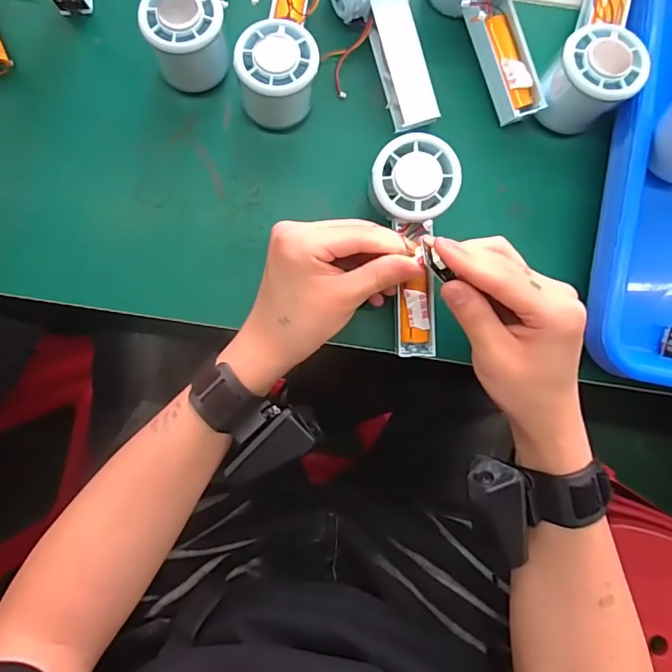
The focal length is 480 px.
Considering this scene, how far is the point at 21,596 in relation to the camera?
32.4 centimetres

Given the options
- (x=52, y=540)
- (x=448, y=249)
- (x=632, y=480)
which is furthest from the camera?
(x=632, y=480)

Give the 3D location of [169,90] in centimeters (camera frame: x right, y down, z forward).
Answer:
(-13.2, -19.5, 34.3)

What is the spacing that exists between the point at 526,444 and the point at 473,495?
51 mm

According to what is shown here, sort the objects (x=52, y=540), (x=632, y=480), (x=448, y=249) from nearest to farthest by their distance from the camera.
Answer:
(x=448, y=249)
(x=52, y=540)
(x=632, y=480)

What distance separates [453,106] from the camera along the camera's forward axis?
1.226 feet

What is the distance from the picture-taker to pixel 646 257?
0.492 m

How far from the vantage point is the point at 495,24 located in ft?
1.095

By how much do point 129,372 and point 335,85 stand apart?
341 mm

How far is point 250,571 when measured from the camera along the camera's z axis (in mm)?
423

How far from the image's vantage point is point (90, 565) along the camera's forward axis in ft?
1.045

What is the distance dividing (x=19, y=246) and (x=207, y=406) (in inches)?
8.55

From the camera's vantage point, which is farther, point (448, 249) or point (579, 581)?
point (579, 581)

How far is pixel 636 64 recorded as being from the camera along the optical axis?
0.318 meters

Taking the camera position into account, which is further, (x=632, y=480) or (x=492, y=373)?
(x=632, y=480)

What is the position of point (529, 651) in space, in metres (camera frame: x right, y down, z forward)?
(0.127, 0.204, 0.380)

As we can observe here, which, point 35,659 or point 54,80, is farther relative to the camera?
point 54,80

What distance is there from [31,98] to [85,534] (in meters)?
0.335

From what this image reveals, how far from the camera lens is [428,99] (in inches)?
13.50

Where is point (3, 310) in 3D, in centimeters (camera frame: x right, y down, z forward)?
(-38.8, -3.3, 53.1)

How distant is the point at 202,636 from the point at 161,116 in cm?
38.2

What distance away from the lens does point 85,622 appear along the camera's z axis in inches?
12.61

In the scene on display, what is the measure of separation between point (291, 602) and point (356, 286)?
232 mm
